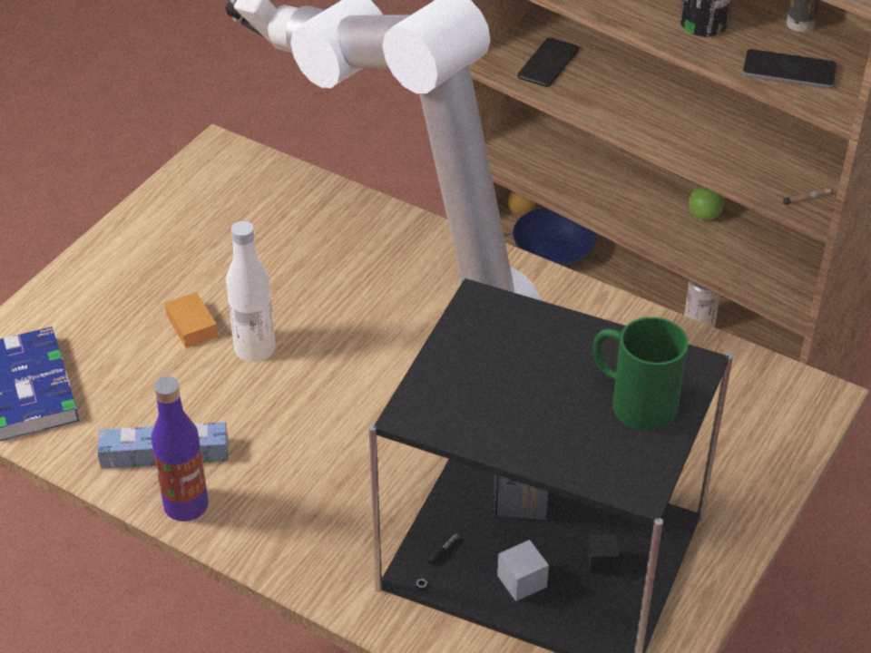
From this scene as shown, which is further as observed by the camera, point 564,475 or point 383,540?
point 383,540

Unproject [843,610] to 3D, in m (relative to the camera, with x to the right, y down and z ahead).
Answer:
(0.795, 0.555, 3.208)

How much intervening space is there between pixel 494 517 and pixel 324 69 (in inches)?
25.28

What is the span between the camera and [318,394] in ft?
7.67

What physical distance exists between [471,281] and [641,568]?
43.0cm

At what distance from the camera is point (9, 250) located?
12.947ft

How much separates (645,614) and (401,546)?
0.37 meters

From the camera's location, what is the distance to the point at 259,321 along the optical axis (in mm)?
2328

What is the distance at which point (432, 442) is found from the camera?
1.86 m

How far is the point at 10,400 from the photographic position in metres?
2.29

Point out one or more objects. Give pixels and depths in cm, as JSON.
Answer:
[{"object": "bottle", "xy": [249, 298], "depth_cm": 229.3}]

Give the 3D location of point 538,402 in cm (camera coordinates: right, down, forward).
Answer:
(11.9, 8.8, 190.6)

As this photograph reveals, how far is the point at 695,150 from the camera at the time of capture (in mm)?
3082

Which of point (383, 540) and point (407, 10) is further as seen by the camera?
point (407, 10)

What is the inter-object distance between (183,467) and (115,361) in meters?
0.34

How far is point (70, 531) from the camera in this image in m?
3.34

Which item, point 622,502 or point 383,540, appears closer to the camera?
point 622,502

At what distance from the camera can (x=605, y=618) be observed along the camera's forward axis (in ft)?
6.73
